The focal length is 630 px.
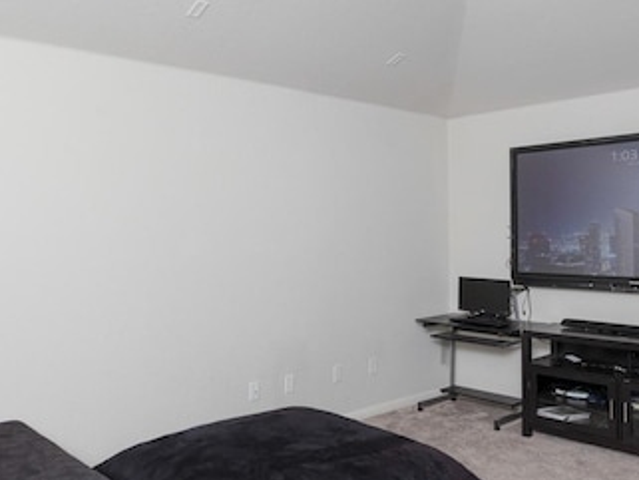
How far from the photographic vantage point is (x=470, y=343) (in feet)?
18.5

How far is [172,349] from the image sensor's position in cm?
365

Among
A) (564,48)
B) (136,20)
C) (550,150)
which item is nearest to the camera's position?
(136,20)

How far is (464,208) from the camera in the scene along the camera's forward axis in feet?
18.5

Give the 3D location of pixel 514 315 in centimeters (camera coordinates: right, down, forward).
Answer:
(149, 60, 532)

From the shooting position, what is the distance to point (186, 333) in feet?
12.2

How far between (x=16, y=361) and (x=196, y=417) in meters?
1.22

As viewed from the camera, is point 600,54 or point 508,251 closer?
point 600,54

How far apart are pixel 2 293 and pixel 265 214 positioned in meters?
1.82

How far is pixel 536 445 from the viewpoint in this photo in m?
4.44

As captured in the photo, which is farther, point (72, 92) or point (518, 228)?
point (518, 228)

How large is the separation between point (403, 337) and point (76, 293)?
2888 millimetres

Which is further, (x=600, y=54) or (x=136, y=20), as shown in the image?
(x=600, y=54)

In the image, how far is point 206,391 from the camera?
3.83 meters

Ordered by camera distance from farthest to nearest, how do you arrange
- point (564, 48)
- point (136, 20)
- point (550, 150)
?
point (550, 150) > point (564, 48) > point (136, 20)

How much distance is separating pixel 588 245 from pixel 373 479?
268cm

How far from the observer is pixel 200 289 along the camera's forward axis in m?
3.79

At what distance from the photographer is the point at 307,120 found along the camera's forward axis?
14.7 feet

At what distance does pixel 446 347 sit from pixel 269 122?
8.81 feet

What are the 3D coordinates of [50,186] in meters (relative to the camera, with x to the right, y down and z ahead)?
(-1.40, -0.28, 3.08)

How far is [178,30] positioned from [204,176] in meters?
0.90

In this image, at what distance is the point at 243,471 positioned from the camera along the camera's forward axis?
116 inches

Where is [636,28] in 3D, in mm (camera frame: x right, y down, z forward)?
(1786, -1225, 4010)
